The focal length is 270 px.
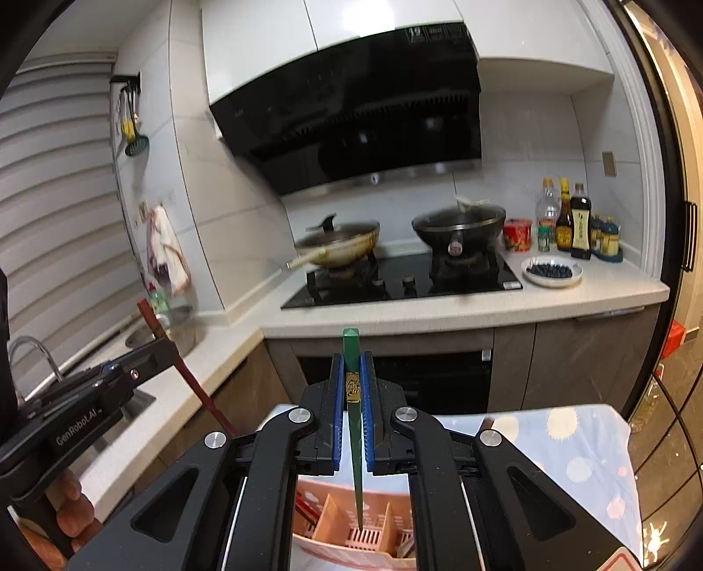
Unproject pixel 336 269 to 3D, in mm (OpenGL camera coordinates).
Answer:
(-62, 97, -1000)

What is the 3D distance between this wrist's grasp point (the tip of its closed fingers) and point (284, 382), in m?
0.869

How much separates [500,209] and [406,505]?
2.794ft

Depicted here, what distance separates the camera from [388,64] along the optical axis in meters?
0.568

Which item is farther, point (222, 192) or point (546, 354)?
point (222, 192)

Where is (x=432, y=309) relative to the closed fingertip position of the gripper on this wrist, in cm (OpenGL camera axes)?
(20.0, 0.1, -54.4)

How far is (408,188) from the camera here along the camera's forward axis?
1.067 meters

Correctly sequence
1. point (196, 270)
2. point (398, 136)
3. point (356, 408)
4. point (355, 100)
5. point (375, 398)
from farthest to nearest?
1. point (398, 136)
2. point (196, 270)
3. point (355, 100)
4. point (356, 408)
5. point (375, 398)

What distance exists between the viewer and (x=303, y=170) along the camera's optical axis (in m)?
1.040

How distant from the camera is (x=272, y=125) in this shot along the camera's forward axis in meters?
0.766

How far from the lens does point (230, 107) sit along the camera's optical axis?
0.714 meters

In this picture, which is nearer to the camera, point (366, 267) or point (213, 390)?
point (213, 390)

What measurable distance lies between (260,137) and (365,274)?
635 millimetres

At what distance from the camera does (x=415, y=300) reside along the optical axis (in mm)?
740

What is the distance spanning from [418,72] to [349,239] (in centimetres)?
58.1

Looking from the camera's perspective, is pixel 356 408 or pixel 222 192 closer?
pixel 356 408

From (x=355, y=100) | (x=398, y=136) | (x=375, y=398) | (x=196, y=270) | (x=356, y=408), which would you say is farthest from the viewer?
(x=398, y=136)

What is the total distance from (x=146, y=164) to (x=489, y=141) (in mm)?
1332

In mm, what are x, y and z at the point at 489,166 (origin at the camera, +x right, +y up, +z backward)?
(560, 528, -929)

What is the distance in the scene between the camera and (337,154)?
0.966 m

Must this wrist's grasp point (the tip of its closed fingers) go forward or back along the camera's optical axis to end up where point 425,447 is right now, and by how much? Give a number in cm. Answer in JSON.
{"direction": "back", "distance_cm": 6.8}

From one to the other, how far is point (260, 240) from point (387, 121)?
0.679 metres

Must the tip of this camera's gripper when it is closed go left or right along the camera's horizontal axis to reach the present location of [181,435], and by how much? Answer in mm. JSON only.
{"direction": "left", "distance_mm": 402}

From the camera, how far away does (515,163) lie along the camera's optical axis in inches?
34.86

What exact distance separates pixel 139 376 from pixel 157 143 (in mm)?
961

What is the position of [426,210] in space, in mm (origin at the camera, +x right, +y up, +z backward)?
(311, 360, -1086)

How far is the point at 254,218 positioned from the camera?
3.382ft
